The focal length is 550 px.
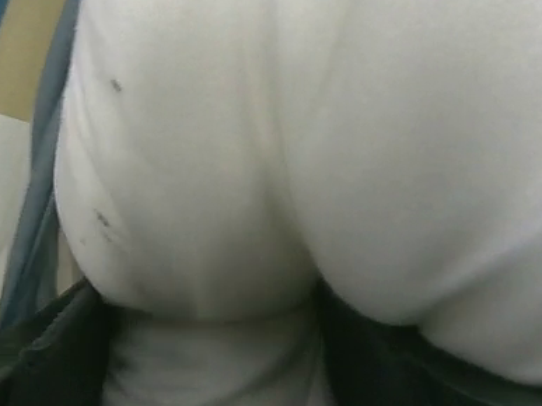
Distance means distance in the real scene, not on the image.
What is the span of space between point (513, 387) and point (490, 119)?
3.6 cm

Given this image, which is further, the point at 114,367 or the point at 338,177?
the point at 114,367

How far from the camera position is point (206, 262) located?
0.341 feet

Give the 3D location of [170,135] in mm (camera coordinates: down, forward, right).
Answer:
(-12, 94, -17)

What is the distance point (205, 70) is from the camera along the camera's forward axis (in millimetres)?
89

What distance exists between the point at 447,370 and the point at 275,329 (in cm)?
4.4

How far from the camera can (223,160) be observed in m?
0.094

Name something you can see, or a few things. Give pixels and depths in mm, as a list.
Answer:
- pillow (360,83): 82 mm

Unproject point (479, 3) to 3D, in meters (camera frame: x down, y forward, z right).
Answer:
(-0.026, 0.074, 0.027)

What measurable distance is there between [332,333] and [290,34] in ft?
0.216

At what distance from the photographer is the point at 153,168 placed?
0.097m

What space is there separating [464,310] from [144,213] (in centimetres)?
5.7

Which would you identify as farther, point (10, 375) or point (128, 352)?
point (128, 352)

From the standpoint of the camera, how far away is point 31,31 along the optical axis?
0.194m

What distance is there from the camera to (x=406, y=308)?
0.093m

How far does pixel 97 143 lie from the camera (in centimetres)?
10.1

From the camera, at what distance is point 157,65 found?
0.090 m

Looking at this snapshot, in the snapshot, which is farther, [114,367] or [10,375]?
[114,367]
